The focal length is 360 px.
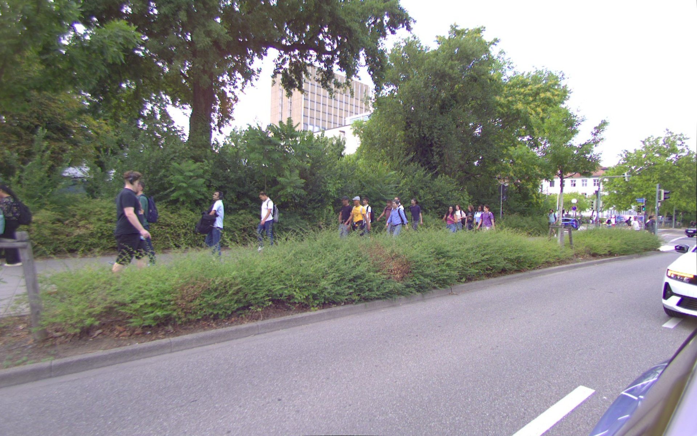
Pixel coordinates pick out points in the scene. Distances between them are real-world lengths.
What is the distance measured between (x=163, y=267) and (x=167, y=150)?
21.3 ft

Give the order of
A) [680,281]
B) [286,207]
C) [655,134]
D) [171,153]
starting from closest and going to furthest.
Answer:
[680,281], [171,153], [286,207], [655,134]

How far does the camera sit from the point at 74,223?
9.09 meters

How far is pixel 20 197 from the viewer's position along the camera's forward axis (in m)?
7.36

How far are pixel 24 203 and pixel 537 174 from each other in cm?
2614

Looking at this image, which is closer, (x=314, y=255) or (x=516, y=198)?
(x=314, y=255)

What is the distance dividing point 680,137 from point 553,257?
5115cm

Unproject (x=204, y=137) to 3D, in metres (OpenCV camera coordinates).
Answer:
(-4.79, -2.51, 12.35)

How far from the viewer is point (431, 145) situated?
21.0m

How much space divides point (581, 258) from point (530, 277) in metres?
4.20

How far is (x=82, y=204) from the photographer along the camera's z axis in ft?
29.4

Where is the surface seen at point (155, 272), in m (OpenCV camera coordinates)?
(-2.36, 0.71, 4.51)

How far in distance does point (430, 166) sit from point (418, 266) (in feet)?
52.6

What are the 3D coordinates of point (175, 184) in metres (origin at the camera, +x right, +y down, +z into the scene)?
(-4.71, -0.78, 10.09)

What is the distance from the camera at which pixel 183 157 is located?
36.2 ft

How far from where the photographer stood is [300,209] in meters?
13.6

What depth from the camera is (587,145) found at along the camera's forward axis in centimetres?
1109

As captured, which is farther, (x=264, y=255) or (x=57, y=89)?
(x=264, y=255)

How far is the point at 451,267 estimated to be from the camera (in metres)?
7.06

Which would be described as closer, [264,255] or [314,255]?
[264,255]

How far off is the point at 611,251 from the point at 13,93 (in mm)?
16766

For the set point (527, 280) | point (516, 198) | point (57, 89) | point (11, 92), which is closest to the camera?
point (11, 92)

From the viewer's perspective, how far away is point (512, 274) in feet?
27.5
